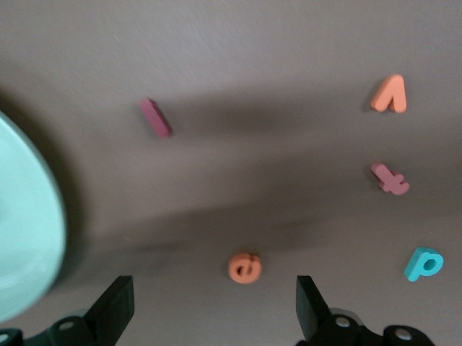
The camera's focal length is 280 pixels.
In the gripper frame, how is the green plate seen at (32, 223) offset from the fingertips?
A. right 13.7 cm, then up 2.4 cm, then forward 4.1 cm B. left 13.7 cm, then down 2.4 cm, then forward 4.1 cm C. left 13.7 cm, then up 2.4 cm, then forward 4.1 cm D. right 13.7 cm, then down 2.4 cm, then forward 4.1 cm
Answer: C
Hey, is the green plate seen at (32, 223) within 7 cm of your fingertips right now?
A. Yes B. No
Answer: B
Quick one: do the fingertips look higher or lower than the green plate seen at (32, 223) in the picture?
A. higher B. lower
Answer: B
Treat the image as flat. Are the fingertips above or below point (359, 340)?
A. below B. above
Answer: B
